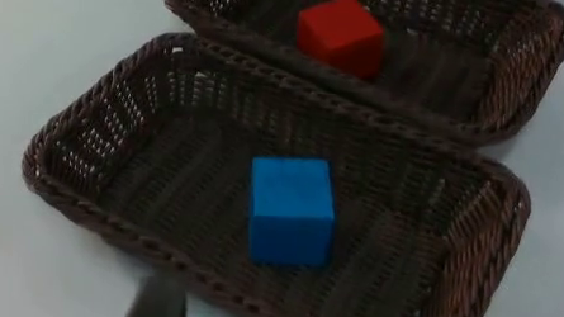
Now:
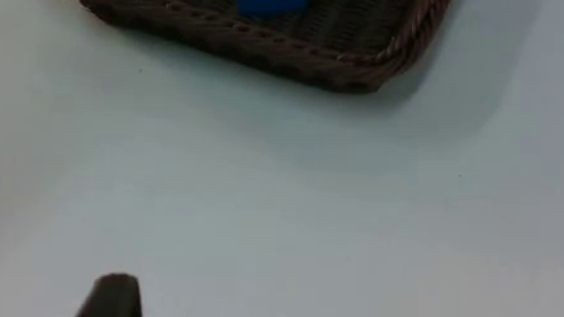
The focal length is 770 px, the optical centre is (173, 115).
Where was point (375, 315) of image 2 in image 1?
out of view
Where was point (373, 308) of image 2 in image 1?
out of view
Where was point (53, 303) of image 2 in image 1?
out of view
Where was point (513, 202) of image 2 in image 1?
out of view
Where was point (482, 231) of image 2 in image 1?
out of view
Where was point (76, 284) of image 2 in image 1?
out of view
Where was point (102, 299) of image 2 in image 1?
on the gripper
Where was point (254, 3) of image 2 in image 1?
[266, 254]
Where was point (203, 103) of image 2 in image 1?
out of view
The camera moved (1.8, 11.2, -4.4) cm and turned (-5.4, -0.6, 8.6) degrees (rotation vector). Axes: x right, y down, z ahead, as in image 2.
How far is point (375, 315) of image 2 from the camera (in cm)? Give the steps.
Match in image 1: out of view, so can't triangulate
Estimated depth ≈ 41.0 cm
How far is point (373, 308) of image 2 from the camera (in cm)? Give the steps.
Match in image 1: out of view, so can't triangulate
Estimated depth ≈ 41.3 cm
